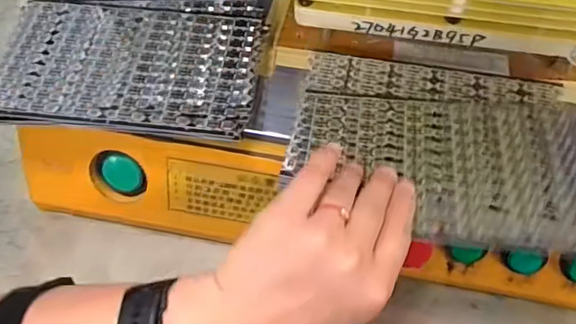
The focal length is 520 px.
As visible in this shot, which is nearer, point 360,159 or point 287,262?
point 287,262

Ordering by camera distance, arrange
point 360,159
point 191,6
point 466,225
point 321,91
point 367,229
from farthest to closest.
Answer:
point 191,6
point 321,91
point 360,159
point 466,225
point 367,229

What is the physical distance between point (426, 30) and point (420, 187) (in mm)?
137

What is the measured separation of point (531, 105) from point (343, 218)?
191 millimetres

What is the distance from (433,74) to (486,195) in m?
0.11

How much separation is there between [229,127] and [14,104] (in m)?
0.16

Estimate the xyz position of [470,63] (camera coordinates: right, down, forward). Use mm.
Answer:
(154, -83, 427)

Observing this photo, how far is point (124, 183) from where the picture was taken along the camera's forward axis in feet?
1.45

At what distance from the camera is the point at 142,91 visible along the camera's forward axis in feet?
1.28

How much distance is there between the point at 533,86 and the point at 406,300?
19.5 centimetres

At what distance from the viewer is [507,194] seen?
0.32 m

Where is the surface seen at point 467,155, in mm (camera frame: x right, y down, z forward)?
(121, -4, 342)

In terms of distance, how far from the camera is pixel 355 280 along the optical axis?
25.0 centimetres

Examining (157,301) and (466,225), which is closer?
(157,301)

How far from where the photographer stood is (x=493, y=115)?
1.190ft

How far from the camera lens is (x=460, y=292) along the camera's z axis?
42.6 centimetres

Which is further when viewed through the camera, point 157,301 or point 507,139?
point 507,139

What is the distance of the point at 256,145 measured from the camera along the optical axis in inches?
15.66

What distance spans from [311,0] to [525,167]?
7.80 inches

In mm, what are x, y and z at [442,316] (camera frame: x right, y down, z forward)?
(124, 123, 415)

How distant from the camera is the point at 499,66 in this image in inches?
16.73

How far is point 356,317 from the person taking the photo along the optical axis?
255mm

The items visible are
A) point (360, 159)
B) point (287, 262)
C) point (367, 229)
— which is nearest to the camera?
point (287, 262)
